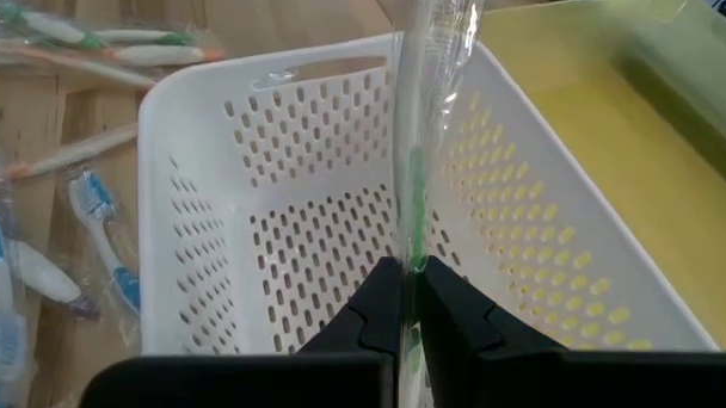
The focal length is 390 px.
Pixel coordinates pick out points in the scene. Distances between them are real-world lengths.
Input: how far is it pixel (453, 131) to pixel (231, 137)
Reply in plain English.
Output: The vector from pixel (453, 131) to pixel (231, 137) has a length of 114 millimetres.
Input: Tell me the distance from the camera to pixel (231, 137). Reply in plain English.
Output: Relative to the camera, pixel (231, 137) sits at a depth of 188 millimetres.
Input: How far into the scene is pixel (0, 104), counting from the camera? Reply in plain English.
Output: Pixel (0, 104) sits 261 millimetres from the camera.
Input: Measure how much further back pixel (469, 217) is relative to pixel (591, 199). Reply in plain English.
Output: The range offset of pixel (469, 217) beyond pixel (591, 199) is 80 millimetres.
